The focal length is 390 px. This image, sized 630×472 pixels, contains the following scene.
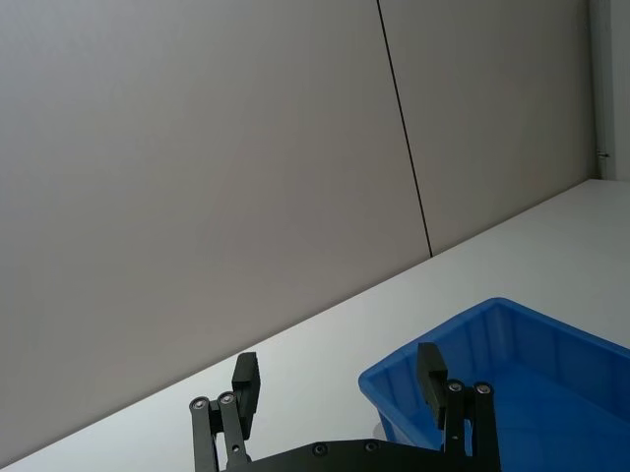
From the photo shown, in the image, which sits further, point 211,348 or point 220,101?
point 211,348

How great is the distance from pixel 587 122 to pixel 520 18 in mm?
263

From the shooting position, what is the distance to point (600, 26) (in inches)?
27.04

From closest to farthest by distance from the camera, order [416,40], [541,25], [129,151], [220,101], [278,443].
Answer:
[278,443] → [129,151] → [220,101] → [416,40] → [541,25]

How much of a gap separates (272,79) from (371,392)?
404 millimetres

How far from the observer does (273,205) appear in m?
0.547

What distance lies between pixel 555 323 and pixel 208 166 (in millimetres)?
421

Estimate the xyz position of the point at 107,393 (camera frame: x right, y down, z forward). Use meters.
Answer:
(-0.273, 0.214, 0.502)

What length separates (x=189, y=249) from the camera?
511mm

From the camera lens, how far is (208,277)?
1.731 feet

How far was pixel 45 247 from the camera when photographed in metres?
0.444

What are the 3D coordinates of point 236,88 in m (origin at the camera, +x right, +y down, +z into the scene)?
(-0.104, -0.184, 0.501)

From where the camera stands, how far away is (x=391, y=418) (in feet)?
0.963

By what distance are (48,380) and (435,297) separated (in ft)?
1.684

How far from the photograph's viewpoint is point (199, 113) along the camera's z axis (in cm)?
48.8

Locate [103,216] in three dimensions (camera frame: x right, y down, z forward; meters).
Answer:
(-0.256, -0.016, 0.463)

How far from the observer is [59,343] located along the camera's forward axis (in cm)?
46.8

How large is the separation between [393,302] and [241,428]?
1.463 feet

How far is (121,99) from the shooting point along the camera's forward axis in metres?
0.452

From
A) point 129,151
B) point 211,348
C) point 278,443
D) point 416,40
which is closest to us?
point 278,443

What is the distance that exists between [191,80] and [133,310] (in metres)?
0.301

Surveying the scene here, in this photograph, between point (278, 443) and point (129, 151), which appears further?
point (129, 151)

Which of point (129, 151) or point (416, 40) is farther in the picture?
point (416, 40)
